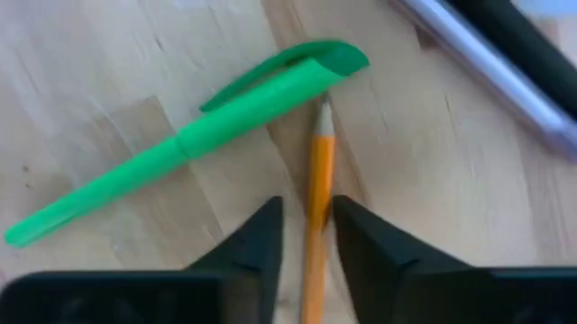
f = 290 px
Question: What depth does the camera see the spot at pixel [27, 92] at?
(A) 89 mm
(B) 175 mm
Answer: A

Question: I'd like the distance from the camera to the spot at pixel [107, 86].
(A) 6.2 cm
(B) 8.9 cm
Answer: B

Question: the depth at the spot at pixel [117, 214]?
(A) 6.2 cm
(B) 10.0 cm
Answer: B

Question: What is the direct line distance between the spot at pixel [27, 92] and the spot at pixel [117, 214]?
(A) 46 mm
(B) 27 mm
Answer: A

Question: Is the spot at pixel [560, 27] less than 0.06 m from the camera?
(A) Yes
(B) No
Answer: B

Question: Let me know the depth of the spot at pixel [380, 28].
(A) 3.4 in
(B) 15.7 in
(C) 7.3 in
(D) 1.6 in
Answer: A

